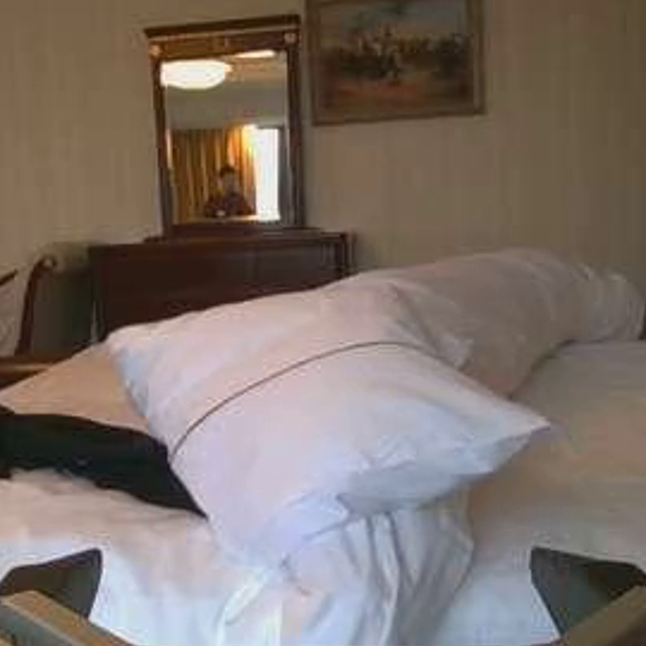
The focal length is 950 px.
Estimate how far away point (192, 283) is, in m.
3.99
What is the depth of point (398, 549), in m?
0.90
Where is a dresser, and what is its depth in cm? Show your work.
Pixel: (159, 278)
Edge pixels: (93, 292), (351, 252)
Apparent span = sqrt((351 - 93)^2 + (292 - 252)^2) = 261 px
True span: about 111.9 cm
Distance = focal length * true span / apparent span = 950 * 111.9 / 261 = 407.3 cm
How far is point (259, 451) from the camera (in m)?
0.92
